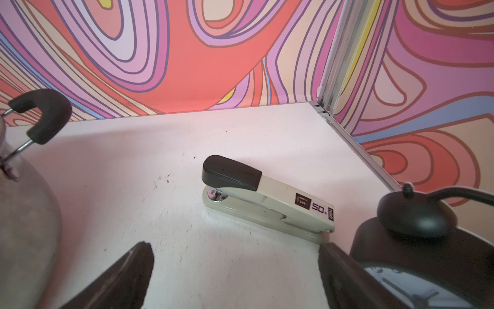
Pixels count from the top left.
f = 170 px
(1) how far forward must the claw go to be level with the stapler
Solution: Approximately 3.2 inches.
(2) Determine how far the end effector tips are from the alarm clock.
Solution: Roughly 4.3 inches.
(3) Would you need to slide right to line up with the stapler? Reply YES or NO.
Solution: YES.
